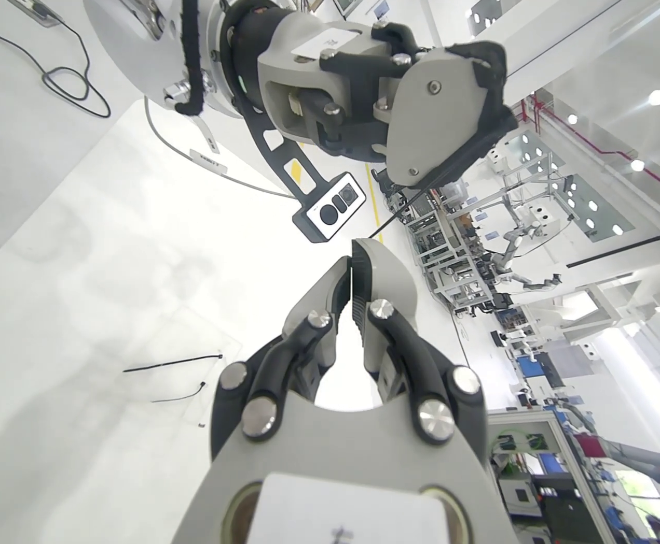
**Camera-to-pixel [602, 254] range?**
4.38m

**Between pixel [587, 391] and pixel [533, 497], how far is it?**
4.01m

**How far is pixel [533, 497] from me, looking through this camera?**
2.18m

